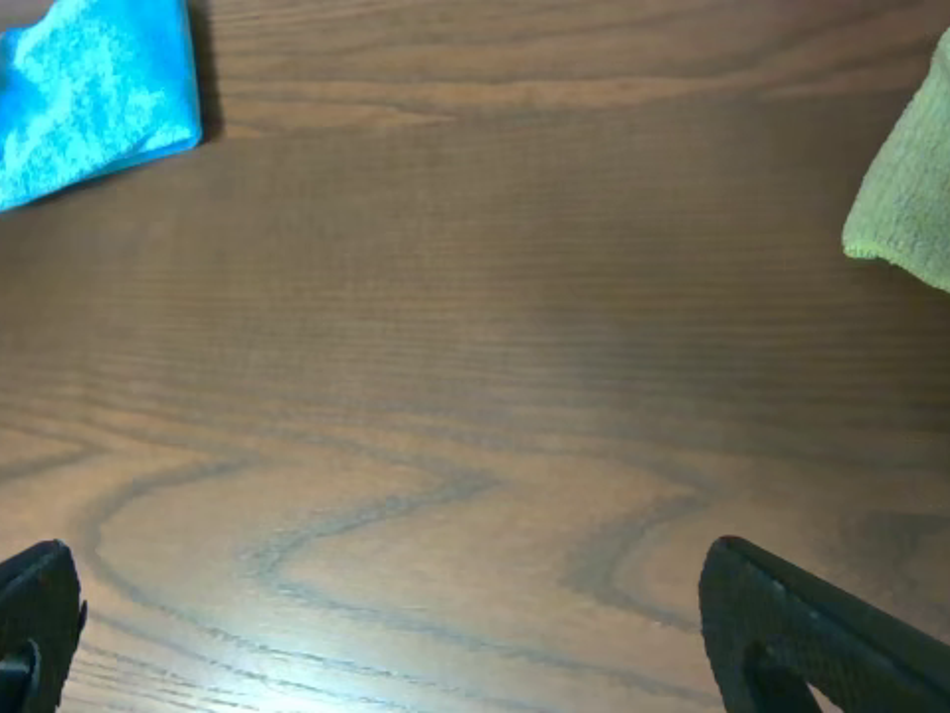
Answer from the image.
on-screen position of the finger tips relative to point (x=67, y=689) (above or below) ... above
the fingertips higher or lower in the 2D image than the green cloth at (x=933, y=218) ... lower
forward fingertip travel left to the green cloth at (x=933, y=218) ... 16.8 cm
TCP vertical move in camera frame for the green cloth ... up
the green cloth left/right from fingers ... 20.6 cm right
